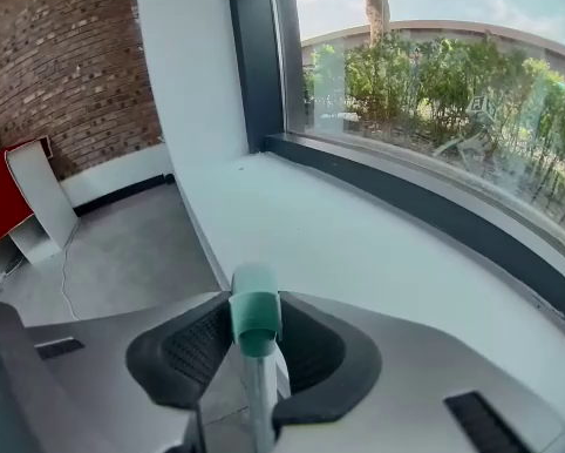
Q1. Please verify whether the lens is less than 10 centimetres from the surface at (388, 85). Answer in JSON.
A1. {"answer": false}

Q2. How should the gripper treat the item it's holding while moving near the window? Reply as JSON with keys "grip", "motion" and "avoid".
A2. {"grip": "firm but not crushing", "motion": "slow and steady", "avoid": "knocking it against the glass or frame"}

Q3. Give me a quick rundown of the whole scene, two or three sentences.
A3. A gripper with black fingers is holding a green-topped object with a pale shaft, over a white ledge beside a dark-framed window. Green plants and a wall are visible outside. On the left there's a brick wall, a grey floor and a white and red piece of furniture with a cable near it.

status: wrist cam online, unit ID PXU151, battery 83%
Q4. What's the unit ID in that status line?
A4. The unit ID is PXU151.

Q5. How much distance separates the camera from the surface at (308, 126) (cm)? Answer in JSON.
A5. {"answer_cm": 49.2}

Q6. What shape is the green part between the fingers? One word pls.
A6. Cylindrical

